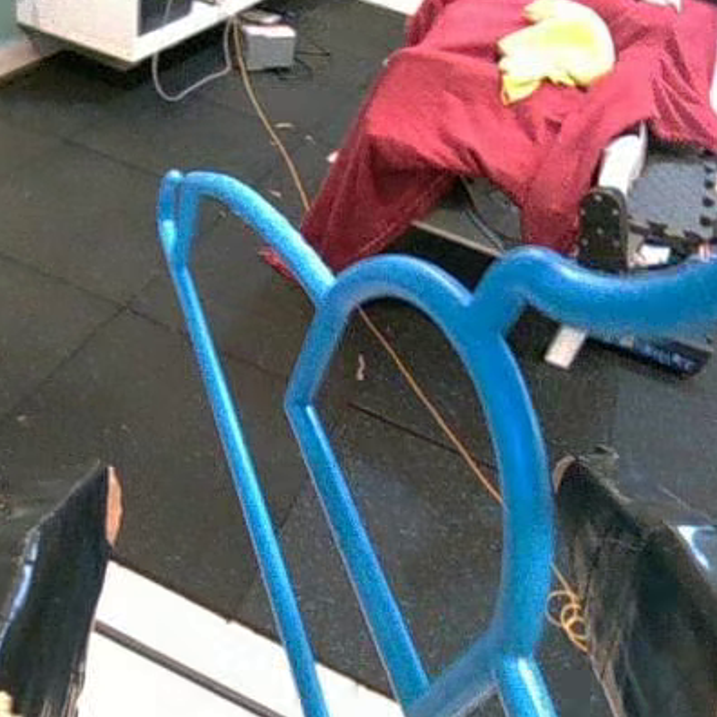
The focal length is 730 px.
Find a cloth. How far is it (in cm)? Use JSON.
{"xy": [567, 46], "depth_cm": 112.2}
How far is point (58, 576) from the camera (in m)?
0.08
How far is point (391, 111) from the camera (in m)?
1.12
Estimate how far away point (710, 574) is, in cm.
7.2
